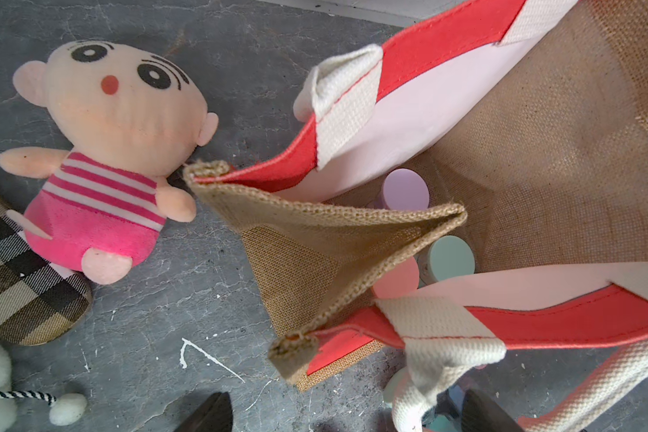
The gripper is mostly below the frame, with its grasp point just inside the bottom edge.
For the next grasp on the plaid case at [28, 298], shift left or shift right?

left

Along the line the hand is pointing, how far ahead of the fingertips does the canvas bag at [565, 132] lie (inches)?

6.3 inches

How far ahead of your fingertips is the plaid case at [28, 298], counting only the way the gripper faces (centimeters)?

12.2 centimeters

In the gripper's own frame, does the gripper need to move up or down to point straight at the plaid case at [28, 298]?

down

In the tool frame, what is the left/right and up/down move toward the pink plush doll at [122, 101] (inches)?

6.5 inches left, 3.1 inches up

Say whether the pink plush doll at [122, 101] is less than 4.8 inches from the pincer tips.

no

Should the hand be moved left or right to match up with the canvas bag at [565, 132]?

right

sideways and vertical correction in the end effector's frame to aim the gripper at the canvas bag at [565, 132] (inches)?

6.1 inches right, 2.3 inches up

